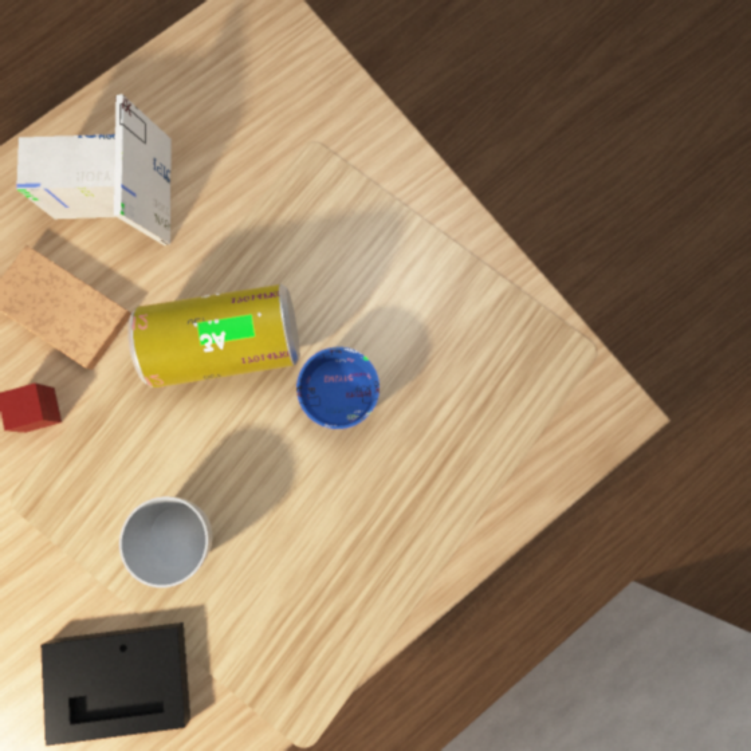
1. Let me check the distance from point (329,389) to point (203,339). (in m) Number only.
0.112
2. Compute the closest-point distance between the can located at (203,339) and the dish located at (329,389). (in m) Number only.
0.006
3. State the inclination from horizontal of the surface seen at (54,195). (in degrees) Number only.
89
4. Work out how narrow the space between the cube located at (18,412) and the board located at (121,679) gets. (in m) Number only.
0.167
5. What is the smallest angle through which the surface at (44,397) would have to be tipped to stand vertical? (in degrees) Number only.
1
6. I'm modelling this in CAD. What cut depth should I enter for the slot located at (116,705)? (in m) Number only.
0.009
